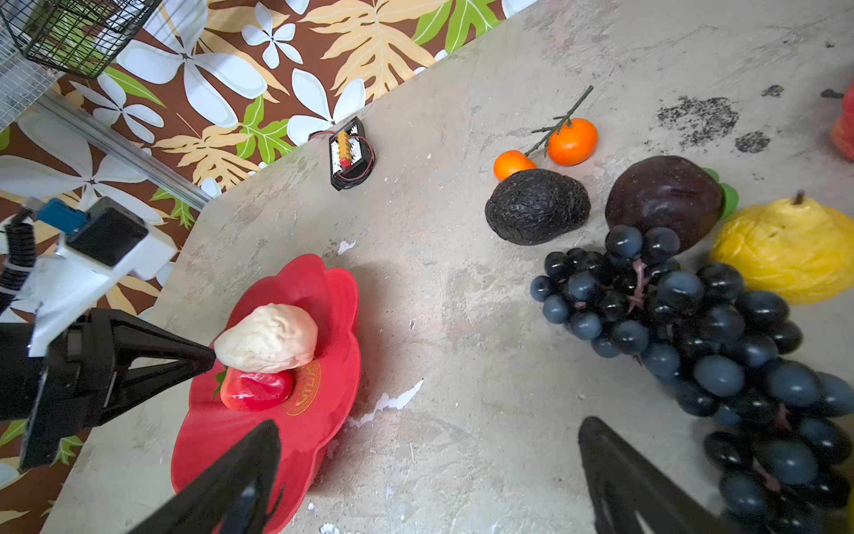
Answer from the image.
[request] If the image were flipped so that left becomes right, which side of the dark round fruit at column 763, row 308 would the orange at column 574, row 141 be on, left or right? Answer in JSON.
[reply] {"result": "right"}
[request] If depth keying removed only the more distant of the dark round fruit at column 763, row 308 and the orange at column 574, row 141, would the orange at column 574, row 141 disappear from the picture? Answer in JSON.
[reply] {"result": "yes"}
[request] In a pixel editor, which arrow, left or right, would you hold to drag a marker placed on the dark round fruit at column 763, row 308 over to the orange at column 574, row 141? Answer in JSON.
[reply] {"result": "left"}
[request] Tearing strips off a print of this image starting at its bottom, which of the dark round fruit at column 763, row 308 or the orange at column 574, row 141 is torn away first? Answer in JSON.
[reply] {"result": "the dark round fruit"}
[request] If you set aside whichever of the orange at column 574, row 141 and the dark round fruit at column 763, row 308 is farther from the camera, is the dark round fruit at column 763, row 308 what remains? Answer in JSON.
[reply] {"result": "yes"}
